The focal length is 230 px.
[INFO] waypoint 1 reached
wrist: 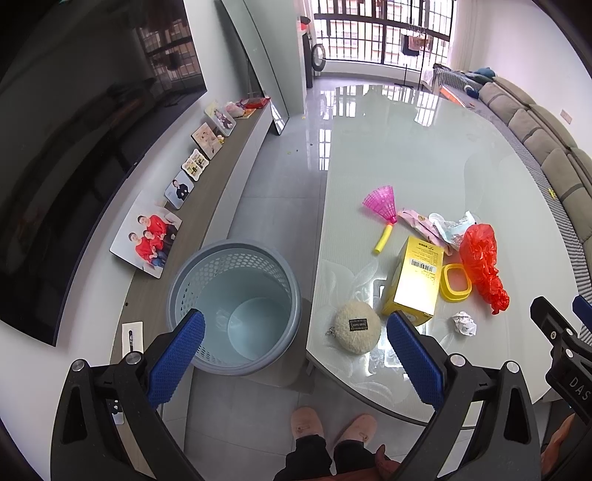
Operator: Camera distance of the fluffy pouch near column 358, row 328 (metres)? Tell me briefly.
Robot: Roughly 0.277 metres.
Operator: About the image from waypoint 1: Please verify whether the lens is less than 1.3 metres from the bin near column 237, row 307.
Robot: Yes
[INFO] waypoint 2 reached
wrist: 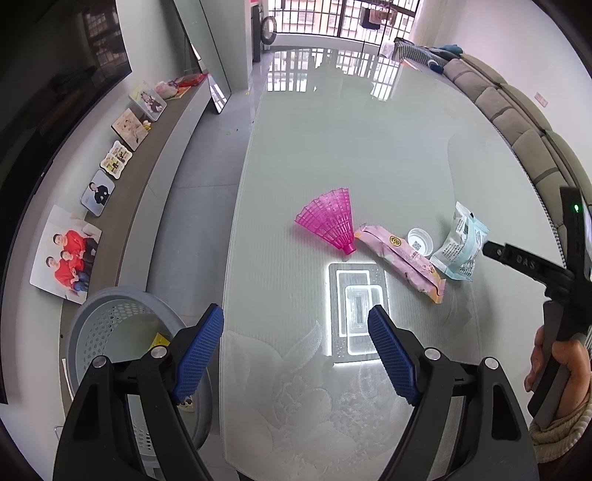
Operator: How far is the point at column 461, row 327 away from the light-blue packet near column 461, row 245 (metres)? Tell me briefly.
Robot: Roughly 0.105 metres in a straight line.
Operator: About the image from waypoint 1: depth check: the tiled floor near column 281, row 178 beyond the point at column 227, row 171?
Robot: Yes
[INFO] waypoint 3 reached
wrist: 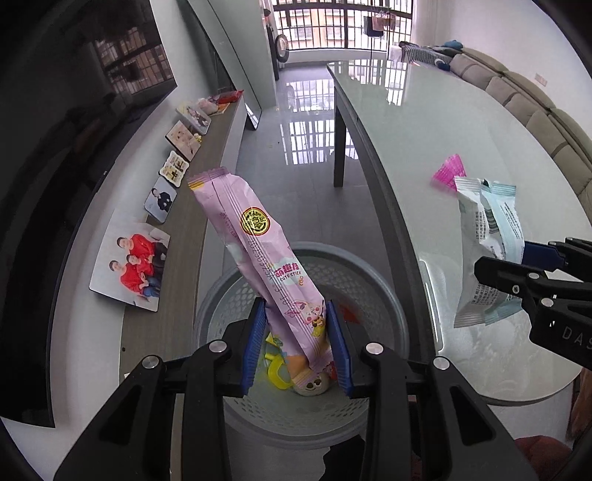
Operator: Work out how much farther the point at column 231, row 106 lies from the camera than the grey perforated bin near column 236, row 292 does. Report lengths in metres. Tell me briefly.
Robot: 0.933 metres.
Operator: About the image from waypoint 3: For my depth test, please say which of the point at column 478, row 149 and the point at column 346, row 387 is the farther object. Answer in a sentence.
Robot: The point at column 478, row 149 is more distant.
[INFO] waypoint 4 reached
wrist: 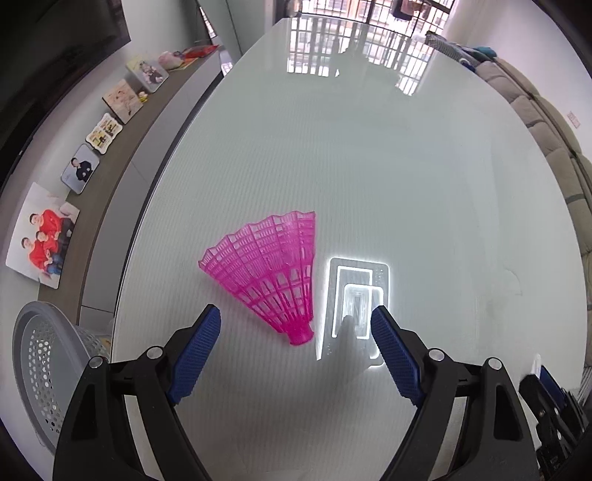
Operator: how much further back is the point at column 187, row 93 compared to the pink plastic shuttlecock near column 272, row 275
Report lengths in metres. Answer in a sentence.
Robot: The point at column 187, row 93 is 0.750 metres farther back.
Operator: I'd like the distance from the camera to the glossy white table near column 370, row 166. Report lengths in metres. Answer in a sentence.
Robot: Its depth is about 0.180 metres.
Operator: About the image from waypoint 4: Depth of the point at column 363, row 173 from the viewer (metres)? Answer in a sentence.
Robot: It's about 0.176 metres away.
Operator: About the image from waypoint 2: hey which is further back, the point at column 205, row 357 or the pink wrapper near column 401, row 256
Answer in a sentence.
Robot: That's the pink wrapper near column 401, row 256.
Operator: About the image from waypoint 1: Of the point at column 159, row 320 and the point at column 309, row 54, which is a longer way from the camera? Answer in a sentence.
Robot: The point at column 309, row 54 is further.
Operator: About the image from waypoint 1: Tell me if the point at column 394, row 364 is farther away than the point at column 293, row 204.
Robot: No
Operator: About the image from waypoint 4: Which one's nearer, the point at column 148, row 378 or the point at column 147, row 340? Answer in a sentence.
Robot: The point at column 148, row 378 is the nearer one.
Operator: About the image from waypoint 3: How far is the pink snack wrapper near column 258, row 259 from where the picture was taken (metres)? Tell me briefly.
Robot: Close to 0.112 metres.
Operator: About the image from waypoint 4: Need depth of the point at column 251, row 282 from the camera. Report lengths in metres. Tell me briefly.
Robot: Approximately 0.111 metres.
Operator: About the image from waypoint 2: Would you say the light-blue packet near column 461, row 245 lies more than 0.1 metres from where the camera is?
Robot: Yes
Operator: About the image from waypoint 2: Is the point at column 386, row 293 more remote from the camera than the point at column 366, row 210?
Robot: No
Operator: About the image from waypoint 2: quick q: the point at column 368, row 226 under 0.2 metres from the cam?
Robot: No
